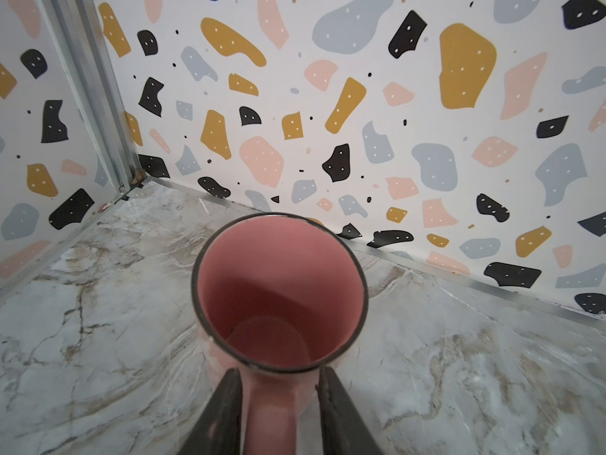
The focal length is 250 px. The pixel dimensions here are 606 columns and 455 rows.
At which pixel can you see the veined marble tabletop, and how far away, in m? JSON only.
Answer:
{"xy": [61, 334], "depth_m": 0.189}

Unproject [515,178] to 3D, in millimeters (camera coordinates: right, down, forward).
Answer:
(205, -44, 268)

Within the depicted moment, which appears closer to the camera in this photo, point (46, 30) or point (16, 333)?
point (16, 333)

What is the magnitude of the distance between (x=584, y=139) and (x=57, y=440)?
45.1 centimetres

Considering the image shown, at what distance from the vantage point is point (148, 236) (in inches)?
10.69

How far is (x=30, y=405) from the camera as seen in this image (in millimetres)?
156

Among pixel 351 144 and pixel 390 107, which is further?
pixel 351 144

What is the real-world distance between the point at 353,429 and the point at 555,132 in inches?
11.62

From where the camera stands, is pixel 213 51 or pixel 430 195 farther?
pixel 430 195

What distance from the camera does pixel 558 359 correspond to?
10.36 inches

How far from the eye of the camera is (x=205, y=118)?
295 millimetres

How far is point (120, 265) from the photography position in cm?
24.0

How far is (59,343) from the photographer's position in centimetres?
18.4

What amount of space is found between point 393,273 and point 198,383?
0.737 ft

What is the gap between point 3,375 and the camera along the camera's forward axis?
0.535ft

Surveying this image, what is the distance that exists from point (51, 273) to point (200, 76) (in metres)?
0.234

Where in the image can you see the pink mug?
(280, 283)

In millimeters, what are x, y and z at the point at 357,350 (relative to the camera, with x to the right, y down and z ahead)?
(47, 103, 229)

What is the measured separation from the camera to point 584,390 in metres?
0.245
